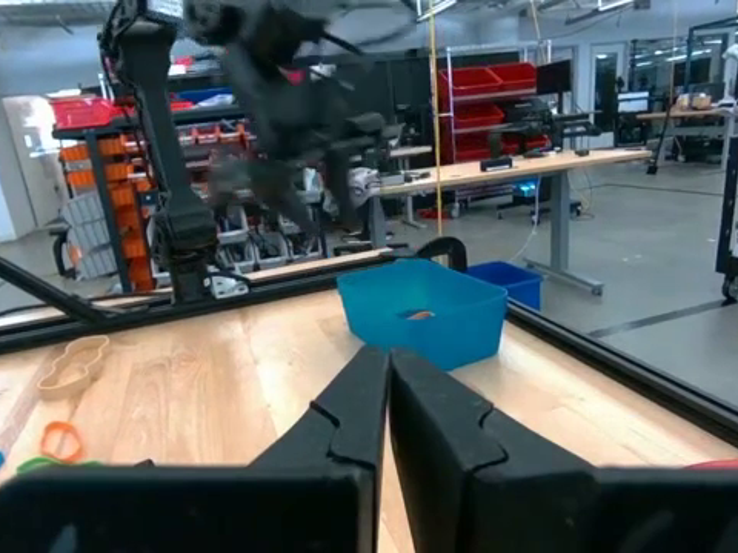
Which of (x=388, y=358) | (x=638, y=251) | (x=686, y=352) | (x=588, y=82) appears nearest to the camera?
(x=388, y=358)

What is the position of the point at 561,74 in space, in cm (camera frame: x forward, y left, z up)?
(427.1, -160.4, 169.2)

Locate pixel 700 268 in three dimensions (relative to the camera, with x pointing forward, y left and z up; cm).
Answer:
(313.0, -199.3, 5.0)

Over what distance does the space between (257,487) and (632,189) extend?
6095 millimetres

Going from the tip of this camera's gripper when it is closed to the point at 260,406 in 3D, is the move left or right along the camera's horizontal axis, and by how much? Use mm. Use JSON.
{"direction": "left", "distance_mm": 107}

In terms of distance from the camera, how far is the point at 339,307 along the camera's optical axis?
2.293ft

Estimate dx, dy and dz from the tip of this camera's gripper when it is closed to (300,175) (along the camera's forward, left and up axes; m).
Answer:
(0.361, 0.069, 0.115)

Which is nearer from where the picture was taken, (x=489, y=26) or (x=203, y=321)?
(x=203, y=321)

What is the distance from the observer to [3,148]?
14.684 ft

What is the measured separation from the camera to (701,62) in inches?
198.55

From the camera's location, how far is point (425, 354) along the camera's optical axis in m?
0.49

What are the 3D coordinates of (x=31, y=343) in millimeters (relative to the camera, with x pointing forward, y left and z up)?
(651, 468, -93)

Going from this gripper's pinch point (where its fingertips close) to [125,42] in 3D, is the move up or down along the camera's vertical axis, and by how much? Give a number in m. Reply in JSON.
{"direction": "up", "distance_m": 0.324}

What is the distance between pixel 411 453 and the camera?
81 millimetres

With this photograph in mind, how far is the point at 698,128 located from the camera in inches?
205.63

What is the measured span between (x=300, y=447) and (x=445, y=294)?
0.57 metres

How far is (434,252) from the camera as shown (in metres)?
0.83

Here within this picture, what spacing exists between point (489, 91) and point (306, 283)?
349.3cm

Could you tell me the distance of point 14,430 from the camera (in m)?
0.45

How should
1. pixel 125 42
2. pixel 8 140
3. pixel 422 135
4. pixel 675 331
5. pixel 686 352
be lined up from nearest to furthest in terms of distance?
pixel 125 42, pixel 686 352, pixel 675 331, pixel 422 135, pixel 8 140

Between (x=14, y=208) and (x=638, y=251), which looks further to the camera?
(x=14, y=208)

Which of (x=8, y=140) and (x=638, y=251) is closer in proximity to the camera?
(x=638, y=251)

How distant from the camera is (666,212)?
14.683ft

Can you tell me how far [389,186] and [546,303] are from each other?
1142 millimetres

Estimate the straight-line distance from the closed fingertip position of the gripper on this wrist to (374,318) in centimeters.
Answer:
41.2

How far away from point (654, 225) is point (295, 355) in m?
4.34

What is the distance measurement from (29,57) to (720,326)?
5659mm
